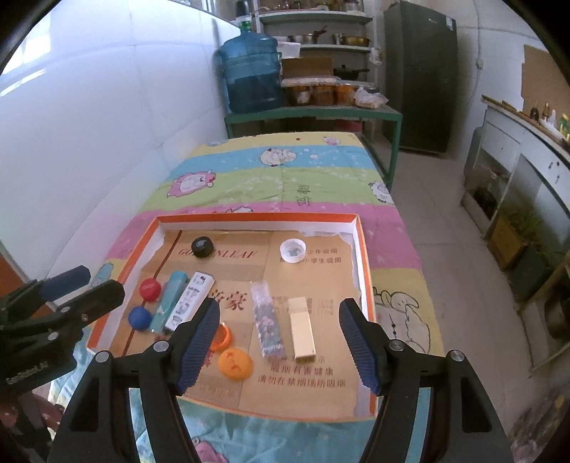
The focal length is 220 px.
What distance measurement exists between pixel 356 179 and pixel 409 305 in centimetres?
26.4

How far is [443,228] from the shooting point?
97.5cm

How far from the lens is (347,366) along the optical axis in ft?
0.559

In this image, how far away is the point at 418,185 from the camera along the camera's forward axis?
1.274m

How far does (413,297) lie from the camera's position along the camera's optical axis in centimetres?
20.9

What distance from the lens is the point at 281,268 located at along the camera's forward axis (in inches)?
10.05

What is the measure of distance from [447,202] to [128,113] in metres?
1.640

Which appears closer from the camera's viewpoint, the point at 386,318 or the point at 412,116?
the point at 386,318

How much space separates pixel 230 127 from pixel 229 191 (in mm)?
692

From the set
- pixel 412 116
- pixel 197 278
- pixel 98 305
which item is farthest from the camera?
pixel 412 116

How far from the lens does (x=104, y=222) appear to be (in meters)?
0.313

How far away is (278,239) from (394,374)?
23.8cm

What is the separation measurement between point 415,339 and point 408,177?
1.541 metres

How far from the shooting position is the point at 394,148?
2.908 ft

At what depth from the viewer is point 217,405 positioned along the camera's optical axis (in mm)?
154

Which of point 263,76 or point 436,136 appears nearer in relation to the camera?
point 263,76

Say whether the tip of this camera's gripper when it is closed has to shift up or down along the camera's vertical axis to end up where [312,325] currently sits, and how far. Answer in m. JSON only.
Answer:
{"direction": "down", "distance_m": 0.042}

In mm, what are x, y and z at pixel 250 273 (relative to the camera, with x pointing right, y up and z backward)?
(-34, -34, -253)

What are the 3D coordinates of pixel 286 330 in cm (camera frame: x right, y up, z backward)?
(0.6, -8.3, -20.1)

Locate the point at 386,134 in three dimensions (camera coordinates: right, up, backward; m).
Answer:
(1.070, 1.117, -1.836)

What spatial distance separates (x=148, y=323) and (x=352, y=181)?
1.295ft

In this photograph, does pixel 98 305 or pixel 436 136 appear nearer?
pixel 98 305

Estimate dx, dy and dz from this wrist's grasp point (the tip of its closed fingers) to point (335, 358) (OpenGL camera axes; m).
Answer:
(0.049, -0.068, -0.049)

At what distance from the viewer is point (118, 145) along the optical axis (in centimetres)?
32.3

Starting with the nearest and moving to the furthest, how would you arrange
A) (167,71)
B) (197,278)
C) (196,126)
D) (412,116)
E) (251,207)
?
(197,278)
(251,207)
(167,71)
(196,126)
(412,116)

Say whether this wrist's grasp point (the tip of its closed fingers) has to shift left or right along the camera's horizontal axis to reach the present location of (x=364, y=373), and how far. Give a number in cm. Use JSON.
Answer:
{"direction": "right", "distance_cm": 3.3}

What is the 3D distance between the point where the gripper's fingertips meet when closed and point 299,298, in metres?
0.079
